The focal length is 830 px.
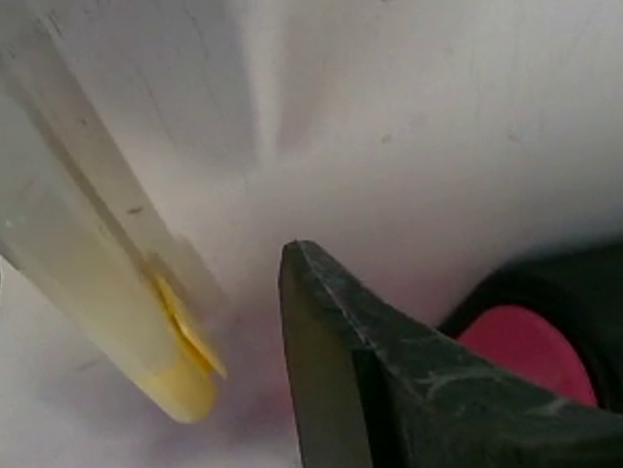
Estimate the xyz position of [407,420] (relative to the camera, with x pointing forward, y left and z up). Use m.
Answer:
(0.071, -0.007, -0.015)

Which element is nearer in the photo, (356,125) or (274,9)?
(274,9)

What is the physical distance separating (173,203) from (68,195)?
3.3cm

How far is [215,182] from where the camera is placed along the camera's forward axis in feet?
0.548

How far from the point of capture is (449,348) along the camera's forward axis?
0.092m

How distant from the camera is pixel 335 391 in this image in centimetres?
9.5

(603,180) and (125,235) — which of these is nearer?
(125,235)

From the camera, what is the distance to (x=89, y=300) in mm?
155

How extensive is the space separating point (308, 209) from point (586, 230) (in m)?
0.123

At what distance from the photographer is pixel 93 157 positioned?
0.143 m

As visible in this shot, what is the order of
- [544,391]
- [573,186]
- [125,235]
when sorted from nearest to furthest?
[544,391], [125,235], [573,186]

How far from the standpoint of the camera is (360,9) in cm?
13.9

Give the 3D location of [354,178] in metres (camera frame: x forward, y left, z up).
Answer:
(0.190, -0.009, 0.013)

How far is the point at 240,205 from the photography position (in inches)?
7.10

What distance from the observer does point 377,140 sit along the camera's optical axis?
7.04 inches

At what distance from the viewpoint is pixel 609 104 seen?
0.685 ft

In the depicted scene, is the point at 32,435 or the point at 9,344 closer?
the point at 9,344

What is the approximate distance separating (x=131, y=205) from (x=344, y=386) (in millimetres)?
83

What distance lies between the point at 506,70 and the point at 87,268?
0.093 m

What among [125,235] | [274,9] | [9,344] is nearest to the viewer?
[274,9]

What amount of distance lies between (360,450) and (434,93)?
10.3 cm

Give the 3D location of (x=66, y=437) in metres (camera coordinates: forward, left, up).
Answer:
(0.264, 0.079, -0.066)

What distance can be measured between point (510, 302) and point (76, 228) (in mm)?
148
